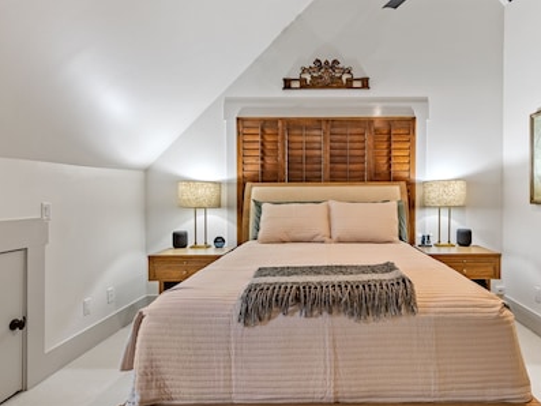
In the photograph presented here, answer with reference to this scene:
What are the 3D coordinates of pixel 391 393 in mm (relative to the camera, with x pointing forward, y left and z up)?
(1572, -465, -718)

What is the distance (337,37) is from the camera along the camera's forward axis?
3.88m

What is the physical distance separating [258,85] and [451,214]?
225 centimetres

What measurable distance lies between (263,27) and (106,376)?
2903mm

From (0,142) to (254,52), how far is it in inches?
88.7

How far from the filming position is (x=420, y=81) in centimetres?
382

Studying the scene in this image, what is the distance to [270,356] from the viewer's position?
163 cm

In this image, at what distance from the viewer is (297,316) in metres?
1.63

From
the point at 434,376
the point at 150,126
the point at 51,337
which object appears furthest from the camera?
the point at 150,126

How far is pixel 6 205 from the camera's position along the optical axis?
2554 millimetres

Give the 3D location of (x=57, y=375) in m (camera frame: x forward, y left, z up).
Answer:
(2.86, 1.30, -1.06)

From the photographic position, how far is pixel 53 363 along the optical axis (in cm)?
289

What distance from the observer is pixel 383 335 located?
1.58m

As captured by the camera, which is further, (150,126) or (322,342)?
(150,126)

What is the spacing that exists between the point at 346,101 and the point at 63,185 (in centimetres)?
247

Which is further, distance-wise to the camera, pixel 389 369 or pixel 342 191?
pixel 342 191

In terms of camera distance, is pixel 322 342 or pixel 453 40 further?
pixel 453 40

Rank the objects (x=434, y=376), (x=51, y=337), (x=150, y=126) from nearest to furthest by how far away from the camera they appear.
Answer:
(x=434, y=376) < (x=51, y=337) < (x=150, y=126)

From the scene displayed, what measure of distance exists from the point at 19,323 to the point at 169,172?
1.91 meters

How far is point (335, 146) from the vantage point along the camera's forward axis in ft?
13.0

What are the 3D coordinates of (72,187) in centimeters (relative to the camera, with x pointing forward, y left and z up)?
(313, 136, 12)

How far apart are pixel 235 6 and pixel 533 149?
2.56m

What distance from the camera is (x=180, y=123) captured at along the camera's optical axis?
3.96 metres
